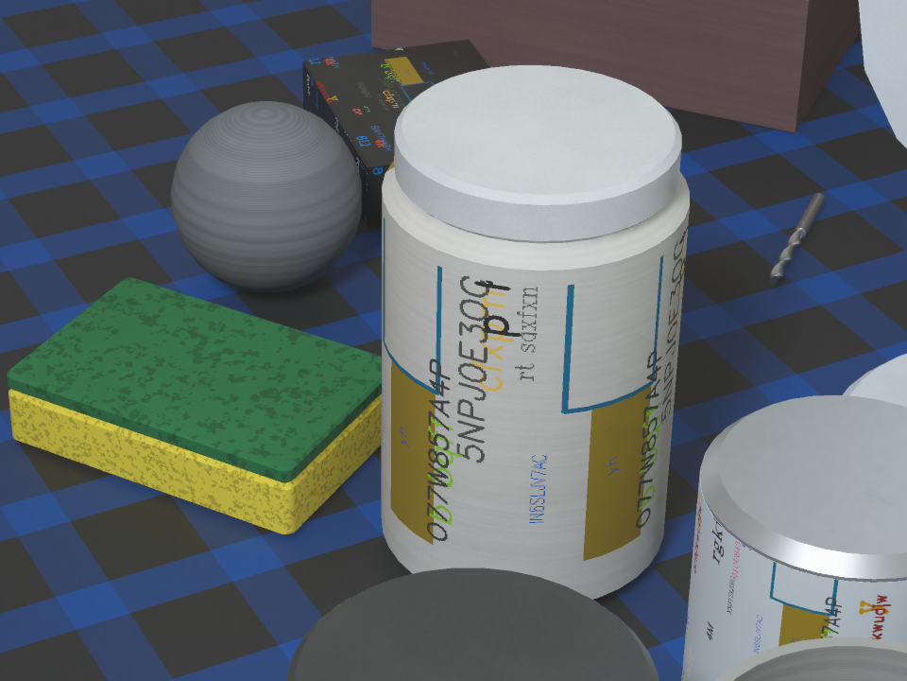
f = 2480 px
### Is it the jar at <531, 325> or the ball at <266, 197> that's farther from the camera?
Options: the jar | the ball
the ball

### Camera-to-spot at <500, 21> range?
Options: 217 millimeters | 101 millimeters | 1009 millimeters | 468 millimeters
1009 millimeters

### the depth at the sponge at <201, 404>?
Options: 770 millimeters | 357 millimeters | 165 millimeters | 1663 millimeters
770 millimeters

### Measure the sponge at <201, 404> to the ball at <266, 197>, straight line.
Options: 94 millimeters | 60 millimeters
94 millimeters

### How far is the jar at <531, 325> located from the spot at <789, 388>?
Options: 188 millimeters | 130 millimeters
188 millimeters

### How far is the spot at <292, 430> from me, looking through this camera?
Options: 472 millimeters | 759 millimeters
759 millimeters

